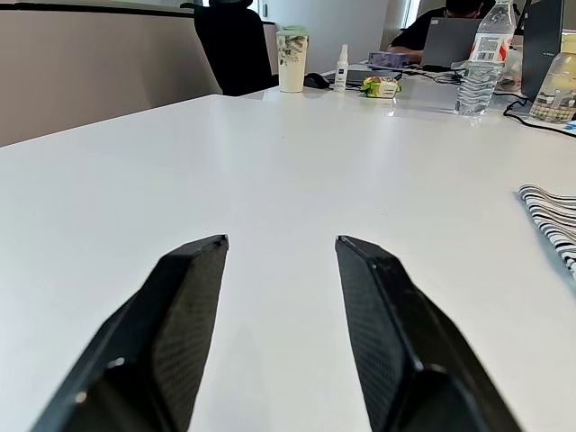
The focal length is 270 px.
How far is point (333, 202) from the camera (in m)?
0.280
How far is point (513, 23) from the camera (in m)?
0.492
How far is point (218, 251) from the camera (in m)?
0.092
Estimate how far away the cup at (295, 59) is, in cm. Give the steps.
Physical size ≈ 7.2 cm
Edges: (278, 59), (305, 59)
Apparent size = 305 − 278 = 27 px
Depth = focal length × physical size / apparent size = 270 × 7.2 / 27 = 72.0 cm
